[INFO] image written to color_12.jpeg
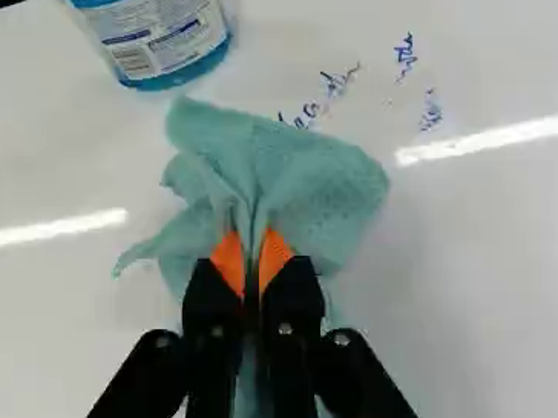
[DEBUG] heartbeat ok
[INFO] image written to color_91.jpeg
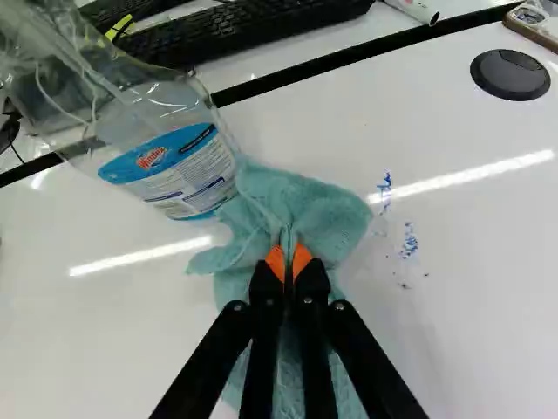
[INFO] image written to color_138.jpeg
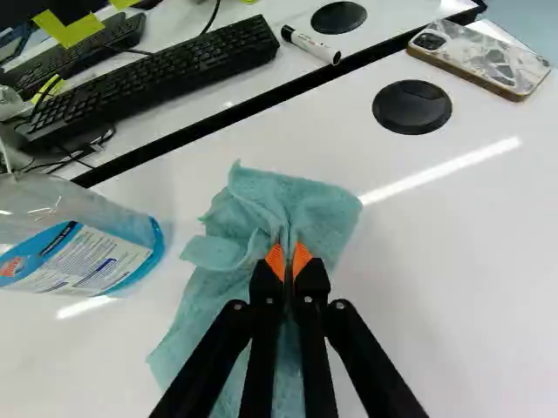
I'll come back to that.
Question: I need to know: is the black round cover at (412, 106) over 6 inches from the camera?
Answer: Yes

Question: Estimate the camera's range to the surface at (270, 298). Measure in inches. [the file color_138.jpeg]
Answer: The camera's distance to the surface at (270, 298) comes out to 4.9 inches.

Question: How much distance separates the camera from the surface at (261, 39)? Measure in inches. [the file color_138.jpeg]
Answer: The surface at (261, 39) lies at roughly 12.3 inches from the camera.

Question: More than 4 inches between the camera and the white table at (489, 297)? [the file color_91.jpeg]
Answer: Yes

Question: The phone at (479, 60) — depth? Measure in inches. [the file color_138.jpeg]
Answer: From where the picture was taken, the phone at (479, 60) is about 9.8 inches away.

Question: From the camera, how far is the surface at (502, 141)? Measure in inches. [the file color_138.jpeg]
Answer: The range from the camera to the surface at (502, 141) is 8.7 inches.

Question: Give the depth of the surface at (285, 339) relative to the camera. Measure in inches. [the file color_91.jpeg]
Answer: The depth of the surface at (285, 339) is 5.0 inches.

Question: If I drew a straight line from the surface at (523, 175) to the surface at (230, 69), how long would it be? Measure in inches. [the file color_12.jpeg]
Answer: A straight line from the surface at (523, 175) to the surface at (230, 69) would be 9.4 inches long.

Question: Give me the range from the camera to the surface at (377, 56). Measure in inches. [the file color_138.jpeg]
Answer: The distance between the lens and the surface at (377, 56) is 12.1 inches.

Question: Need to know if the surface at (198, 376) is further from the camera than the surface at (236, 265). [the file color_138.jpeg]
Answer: No

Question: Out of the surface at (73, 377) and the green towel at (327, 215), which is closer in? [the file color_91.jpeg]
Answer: Out of the surface at (73, 377) and the green towel at (327, 215), closest to the camera is the green towel at (327, 215).

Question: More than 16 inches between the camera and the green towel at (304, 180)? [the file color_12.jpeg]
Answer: No

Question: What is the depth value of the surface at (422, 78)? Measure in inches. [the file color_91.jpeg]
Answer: Relative to the camera, the surface at (422, 78) sits at a depth of 10.4 inches.

